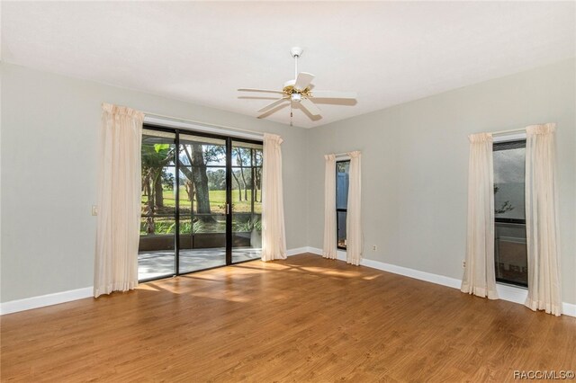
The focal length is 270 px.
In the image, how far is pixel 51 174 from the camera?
3.44 metres

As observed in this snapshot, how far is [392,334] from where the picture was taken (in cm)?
269

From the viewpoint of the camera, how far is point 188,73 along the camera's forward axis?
3498 mm

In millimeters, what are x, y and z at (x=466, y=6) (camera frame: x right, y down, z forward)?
(1501, -1554, 2248)

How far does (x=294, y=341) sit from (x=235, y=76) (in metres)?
3.25

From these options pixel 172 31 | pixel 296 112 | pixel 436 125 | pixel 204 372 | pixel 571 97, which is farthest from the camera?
pixel 296 112

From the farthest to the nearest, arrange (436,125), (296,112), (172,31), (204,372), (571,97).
1. (296,112)
2. (436,125)
3. (571,97)
4. (172,31)
5. (204,372)

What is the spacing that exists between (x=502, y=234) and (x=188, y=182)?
495cm

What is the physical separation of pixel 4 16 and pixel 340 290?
4.68m

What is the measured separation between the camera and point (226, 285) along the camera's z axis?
4.12m

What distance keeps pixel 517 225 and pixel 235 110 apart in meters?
4.78

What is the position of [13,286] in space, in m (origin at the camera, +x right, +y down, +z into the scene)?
(-3.27, 1.13, 3.18)

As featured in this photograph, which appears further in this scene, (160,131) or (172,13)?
(160,131)

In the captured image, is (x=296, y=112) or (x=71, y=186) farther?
(x=296, y=112)

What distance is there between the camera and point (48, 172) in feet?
11.2

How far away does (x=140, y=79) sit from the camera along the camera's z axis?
3.68 metres

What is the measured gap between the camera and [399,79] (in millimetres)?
3688

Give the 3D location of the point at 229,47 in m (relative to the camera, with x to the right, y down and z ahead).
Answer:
(-0.62, -1.55, 2.86)

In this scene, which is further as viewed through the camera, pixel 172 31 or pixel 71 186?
pixel 71 186

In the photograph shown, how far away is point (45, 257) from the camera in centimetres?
339

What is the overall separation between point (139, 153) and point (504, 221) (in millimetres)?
5385

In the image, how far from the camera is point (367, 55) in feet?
9.94

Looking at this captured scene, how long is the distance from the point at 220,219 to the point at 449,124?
4.26m
